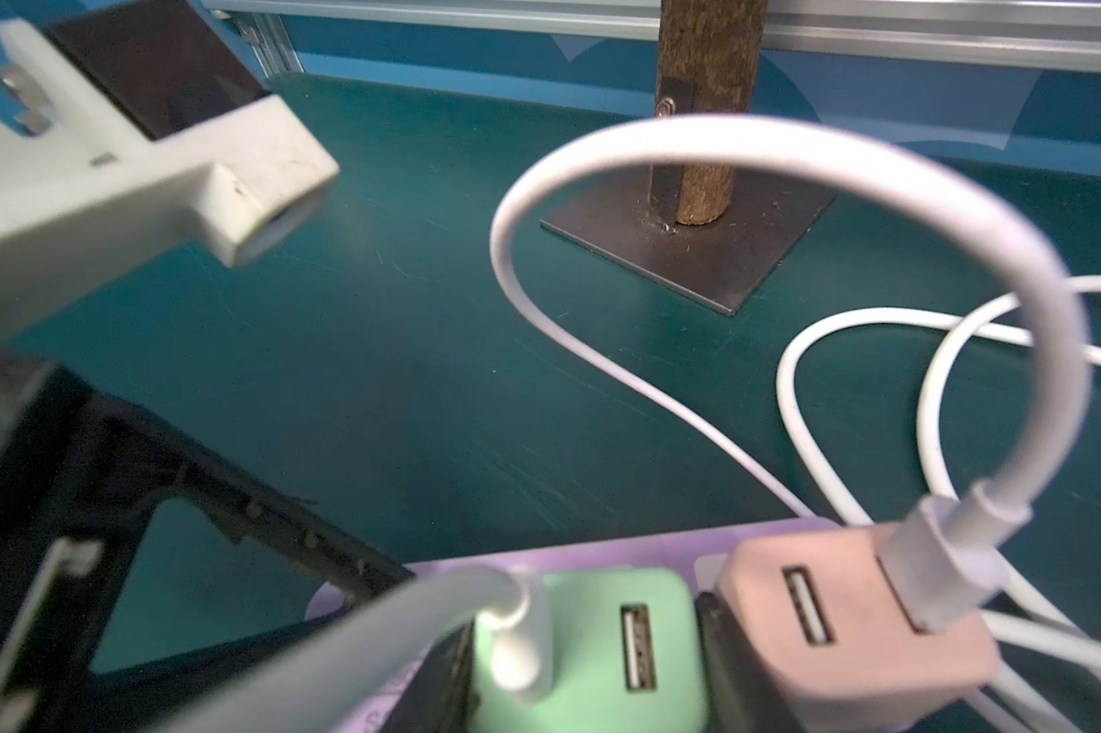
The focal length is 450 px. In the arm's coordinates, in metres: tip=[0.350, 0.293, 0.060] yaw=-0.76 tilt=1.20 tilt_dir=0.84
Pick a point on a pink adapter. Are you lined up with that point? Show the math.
Pink adapter: at (848, 636)
Going straight down, the gripper lands at: (603, 632)
Error right in the image ≈ 0.044 m
Error up in the image ≈ -0.005 m
Image right, in the arm's axes = (cos(yaw), sin(yaw)) = (cos(-0.76), sin(-0.76)) = (0.725, -0.689)
Image up, in the arm's axes = (-sin(yaw), cos(yaw)) = (0.689, 0.725)
Move = error right * image right + error up * image up = 0.044 * (0.725, -0.689) + (-0.005) * (0.689, 0.725) = (0.028, -0.034) m
New position = tip + move = (0.350, 0.293) + (0.028, -0.034) = (0.378, 0.259) m
Distance to move = sqrt(0.028^2 + (-0.034)^2) = 0.044 m
Lined up (within 0.02 m)? 0.044 >= 0.02, so no
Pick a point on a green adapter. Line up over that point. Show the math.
Green adapter: at (603, 677)
Going straight down, the gripper lands at: (603, 632)
Error right in the image ≈ 0.000 m
Error up in the image ≈ -0.011 m
Image right, in the arm's axes = (cos(yaw), sin(yaw)) = (cos(-0.76), sin(-0.76)) = (0.725, -0.689)
Image up, in the arm's axes = (-sin(yaw), cos(yaw)) = (0.689, 0.725)
Move = error right * image right + error up * image up = 0.000 * (0.725, -0.689) + (-0.011) * (0.689, 0.725) = (-0.008, -0.008) m
New position = tip + move = (0.350, 0.293) + (-0.008, -0.008) = (0.342, 0.285) m
Distance to move = sqrt((-0.008)^2 + (-0.008)^2) = 0.011 m
Lined up before the move (within 0.02 m)? 0.011 < 0.02, so yes
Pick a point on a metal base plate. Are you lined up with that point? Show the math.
Metal base plate: at (687, 252)
Going straight down, the gripper lands at: (603, 632)
Error right in the image ≈ 0.054 m
Error up in the image ≈ 0.200 m
Image right, in the arm's axes = (cos(yaw), sin(yaw)) = (cos(-0.76), sin(-0.76)) = (0.725, -0.689)
Image up, in the arm's axes = (-sin(yaw), cos(yaw)) = (0.689, 0.725)
Move = error right * image right + error up * image up = 0.054 * (0.725, -0.689) + 0.200 * (0.689, 0.725) = (0.177, 0.108) m
New position = tip + move = (0.350, 0.293) + (0.177, 0.108) = (0.527, 0.401) m
Distance to move = sqrt(0.177^2 + 0.108^2) = 0.207 m
Lined up (within 0.02 m)? 0.207 >= 0.02, so no
